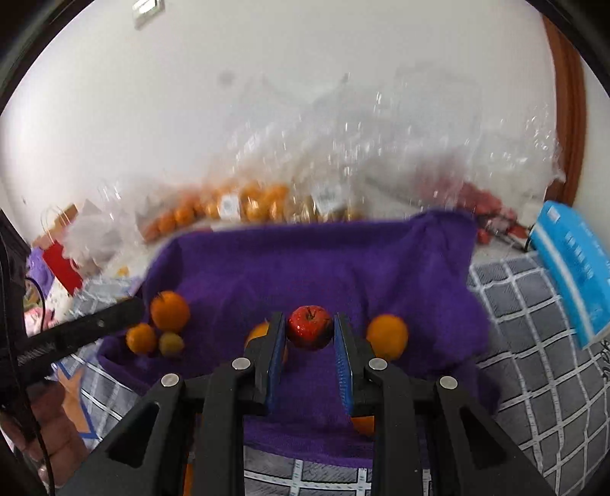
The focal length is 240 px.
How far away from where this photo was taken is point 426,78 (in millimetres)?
124

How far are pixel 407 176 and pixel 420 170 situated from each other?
1.7 centimetres

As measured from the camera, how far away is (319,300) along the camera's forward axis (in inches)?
8.34

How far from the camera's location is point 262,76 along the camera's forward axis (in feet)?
0.72

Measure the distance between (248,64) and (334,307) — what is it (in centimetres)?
39.1

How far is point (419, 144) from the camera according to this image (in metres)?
0.20

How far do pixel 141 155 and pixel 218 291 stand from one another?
1.443 ft

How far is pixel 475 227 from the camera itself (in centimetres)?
20.4

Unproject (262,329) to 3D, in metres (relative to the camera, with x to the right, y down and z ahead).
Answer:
(-0.035, 0.051, 0.167)

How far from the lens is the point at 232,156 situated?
33.4 cm

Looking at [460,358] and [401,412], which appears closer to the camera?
[401,412]

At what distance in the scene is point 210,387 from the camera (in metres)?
0.06

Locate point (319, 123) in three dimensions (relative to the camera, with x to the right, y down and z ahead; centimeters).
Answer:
(1.4, -19.2, 28.9)

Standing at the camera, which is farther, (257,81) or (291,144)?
(291,144)

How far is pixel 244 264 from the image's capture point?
0.888 feet

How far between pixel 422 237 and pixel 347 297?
0.09 meters

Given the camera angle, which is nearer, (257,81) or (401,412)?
(401,412)

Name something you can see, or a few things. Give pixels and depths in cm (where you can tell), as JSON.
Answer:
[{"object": "blue packet", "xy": [572, 267]}, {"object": "red apple", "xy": [309, 327], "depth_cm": 10.9}]
